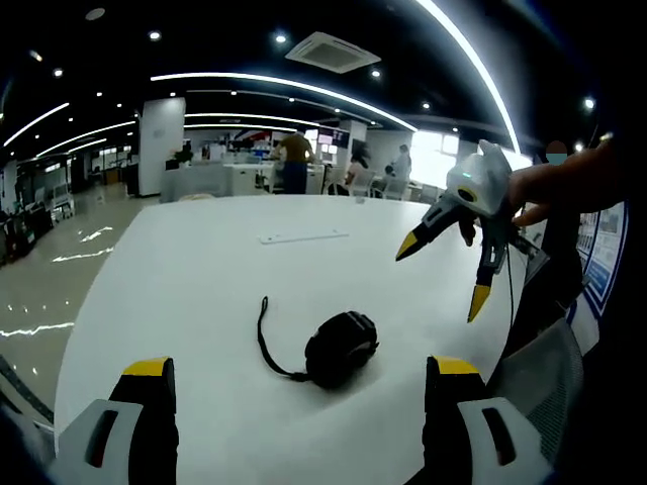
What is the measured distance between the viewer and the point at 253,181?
10.097 feet

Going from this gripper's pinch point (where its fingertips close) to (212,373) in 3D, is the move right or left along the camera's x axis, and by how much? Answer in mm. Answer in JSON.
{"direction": "left", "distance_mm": 125}

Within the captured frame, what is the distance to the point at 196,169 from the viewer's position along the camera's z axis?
3.351 ft

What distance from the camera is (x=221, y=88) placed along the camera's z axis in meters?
3.689

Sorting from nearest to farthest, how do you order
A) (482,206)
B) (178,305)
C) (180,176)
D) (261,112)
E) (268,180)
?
(482,206) < (178,305) < (180,176) < (268,180) < (261,112)

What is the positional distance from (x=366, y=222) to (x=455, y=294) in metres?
0.507

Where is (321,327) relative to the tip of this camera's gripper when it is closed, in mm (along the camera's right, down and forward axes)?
(9, 19, 107)

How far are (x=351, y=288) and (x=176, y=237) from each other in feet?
1.645

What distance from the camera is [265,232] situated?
0.642 metres

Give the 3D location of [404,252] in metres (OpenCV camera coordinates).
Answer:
(0.137, -0.006, 0.290)

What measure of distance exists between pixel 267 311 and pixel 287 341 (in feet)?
0.230

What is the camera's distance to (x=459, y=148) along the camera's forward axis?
405.4cm

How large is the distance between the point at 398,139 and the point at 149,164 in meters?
7.143

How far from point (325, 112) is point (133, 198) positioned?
6.263 metres

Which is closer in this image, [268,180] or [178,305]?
[178,305]

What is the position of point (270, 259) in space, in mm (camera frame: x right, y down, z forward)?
(-93, 7, 497)

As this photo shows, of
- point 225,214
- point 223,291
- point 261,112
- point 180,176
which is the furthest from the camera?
point 261,112

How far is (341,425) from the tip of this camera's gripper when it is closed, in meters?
0.147

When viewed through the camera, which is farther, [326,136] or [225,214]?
[326,136]

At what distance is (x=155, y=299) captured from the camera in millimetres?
310

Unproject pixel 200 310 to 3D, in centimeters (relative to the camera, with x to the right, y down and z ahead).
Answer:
(-18.0, 8.9, 31.3)

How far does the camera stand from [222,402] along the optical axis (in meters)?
0.187

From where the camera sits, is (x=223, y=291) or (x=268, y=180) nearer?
(x=223, y=291)

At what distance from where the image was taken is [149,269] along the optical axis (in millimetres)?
386

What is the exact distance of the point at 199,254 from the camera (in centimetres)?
47.5

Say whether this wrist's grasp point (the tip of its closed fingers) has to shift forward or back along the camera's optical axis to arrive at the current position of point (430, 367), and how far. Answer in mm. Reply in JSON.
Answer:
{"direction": "back", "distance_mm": 27}

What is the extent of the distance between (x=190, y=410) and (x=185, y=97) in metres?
6.499
